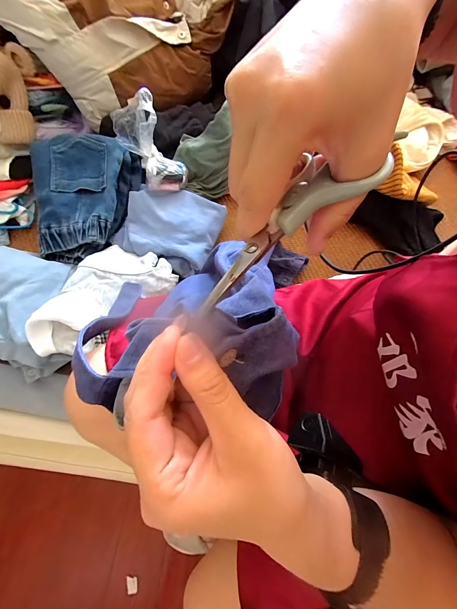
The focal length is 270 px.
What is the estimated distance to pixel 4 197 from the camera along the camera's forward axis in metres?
0.50

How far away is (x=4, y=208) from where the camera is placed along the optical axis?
0.50m

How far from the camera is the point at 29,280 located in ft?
1.40

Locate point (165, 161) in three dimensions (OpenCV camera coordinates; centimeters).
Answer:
(-11.2, -25.3, 48.1)

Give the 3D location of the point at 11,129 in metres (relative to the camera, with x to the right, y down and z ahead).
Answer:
(-0.380, -0.305, 0.476)

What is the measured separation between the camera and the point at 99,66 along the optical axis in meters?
0.47

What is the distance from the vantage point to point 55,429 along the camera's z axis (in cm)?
46.5

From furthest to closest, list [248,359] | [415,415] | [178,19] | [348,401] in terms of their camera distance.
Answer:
1. [178,19]
2. [348,401]
3. [415,415]
4. [248,359]

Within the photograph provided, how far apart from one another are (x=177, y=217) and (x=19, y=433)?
0.45m

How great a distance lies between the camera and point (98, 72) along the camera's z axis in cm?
46.8

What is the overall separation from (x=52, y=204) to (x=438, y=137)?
75.9 cm

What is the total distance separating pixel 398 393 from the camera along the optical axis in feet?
0.81

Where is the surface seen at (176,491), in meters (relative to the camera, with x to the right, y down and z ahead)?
(-0.021, 0.076, 0.110)

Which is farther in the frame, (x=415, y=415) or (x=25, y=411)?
(x=25, y=411)

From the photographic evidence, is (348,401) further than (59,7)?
No

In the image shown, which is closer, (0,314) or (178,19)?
(0,314)

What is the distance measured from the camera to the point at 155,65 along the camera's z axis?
505 millimetres

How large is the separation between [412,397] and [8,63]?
28.66 inches

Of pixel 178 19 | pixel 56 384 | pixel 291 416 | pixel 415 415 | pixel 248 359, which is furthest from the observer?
pixel 178 19

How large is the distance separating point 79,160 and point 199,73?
29.0 centimetres

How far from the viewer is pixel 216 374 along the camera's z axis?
0.406 ft

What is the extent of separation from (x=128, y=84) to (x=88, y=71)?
6.5cm

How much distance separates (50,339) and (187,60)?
55.4cm
